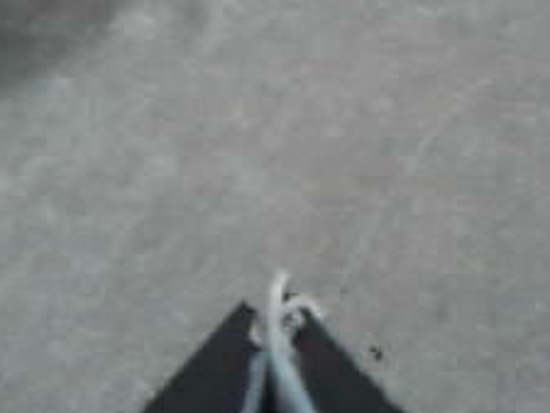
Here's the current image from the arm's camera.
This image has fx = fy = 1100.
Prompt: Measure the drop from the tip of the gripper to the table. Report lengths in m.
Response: The tips are 0.116 m up.

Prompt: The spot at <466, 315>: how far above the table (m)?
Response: Its height is 0.000 m.

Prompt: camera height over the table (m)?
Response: It's 0.212 m up.

